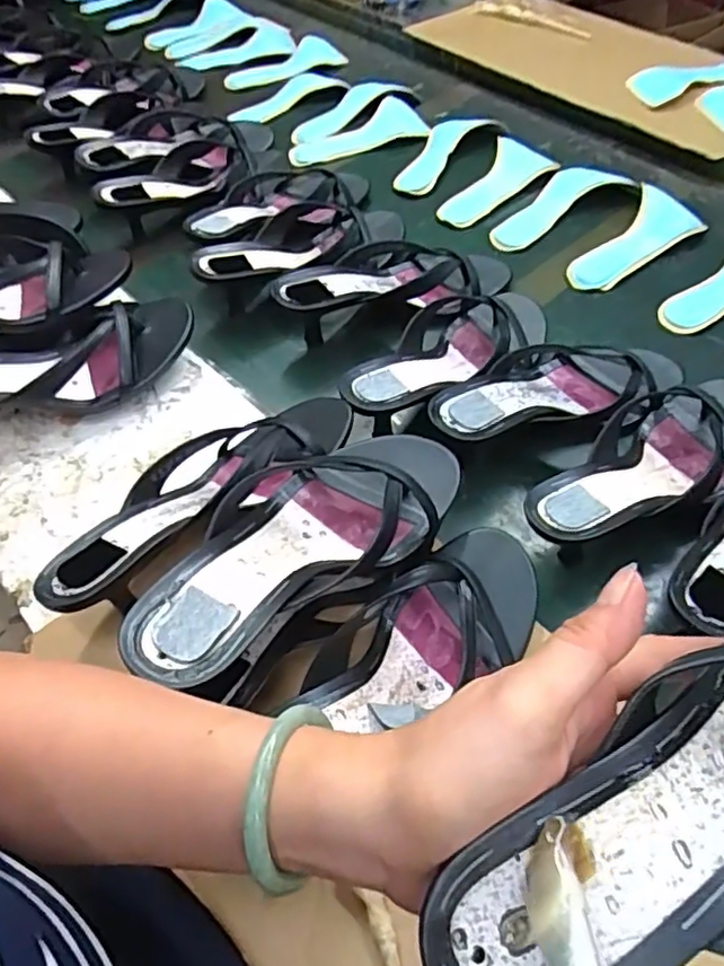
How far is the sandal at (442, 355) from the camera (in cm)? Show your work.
Edges: (341, 398), (532, 302)
Physical size: about 18.2 cm
Size in pixels = sqrt((532 - 341)^2 + (398 - 302)^2) = 214 px
Focal length: about 690 px
Distance = focal length * physical size / size in pixels = 690 * 18.2 / 214 = 58.7 cm
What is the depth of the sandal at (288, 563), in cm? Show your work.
Edges: (120, 654), (452, 454)
Physical size: about 22.3 cm
Size in pixels = sqrt((452 - 120)^2 + (654 - 454)^2) = 388 px
Distance = focal length * physical size / size in pixels = 690 * 22.3 / 388 = 39.7 cm
